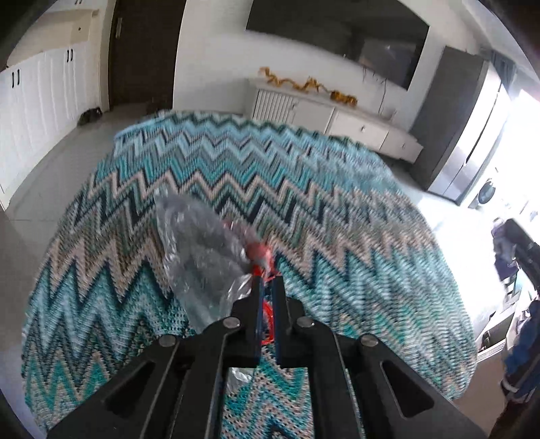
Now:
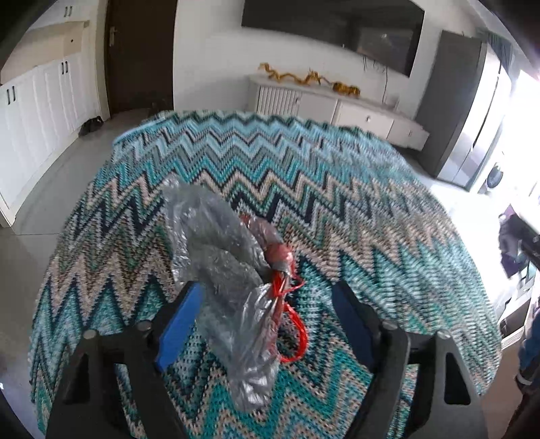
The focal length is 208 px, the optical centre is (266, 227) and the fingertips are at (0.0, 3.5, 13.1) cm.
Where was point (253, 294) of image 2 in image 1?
[236, 283]
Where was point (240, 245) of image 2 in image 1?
[223, 244]
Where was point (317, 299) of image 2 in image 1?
[289, 290]
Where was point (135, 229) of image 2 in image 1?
[132, 219]
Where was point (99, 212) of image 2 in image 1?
[99, 202]
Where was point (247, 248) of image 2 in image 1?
[229, 246]
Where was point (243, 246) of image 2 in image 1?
[226, 246]
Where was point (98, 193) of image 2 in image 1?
[99, 184]
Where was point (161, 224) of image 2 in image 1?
[156, 216]
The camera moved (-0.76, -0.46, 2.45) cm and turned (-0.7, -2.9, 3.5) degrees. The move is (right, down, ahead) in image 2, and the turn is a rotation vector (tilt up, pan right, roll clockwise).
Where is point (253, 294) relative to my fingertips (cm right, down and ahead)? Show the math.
In image 1: (236, 283)
Lens distortion: too large to triangulate
Depth ≈ 12.5 cm
Right of the camera ≈ -0.8 cm
Down from the camera ≈ 4.2 cm
From the fingertips = (right, down, depth) − fingertips = (-0.8, 4.2, 12.5) − (0.0, 3.5, 13.1) = (-0.8, 0.7, -0.6) cm
Between the fingers? yes
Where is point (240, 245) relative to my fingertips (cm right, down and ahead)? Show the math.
In image 1: (223, 244)
Lens distortion: small
With the camera's turn undone = (223, 244) rotated by (0.7, 2.9, -3.5) degrees = (235, 244)
Disparity in x = 235 − 240 = -5 px, too small to triangulate
Depth ≈ 15.3 cm
Right of the camera = (x − centre x) × depth / focal length = (240 − 266) × 15.3 / 208 = -1.9 cm
Down from the camera = (y − centre y) × depth / focal length = (245 − 227) × 15.3 / 208 = 1.3 cm
From the fingertips = (right, down, depth) − fingertips = (-1.9, 1.3, 15.3) − (0.0, 3.5, 13.1) = (-1.9, -2.2, 2.2) cm
Between the fingers? no
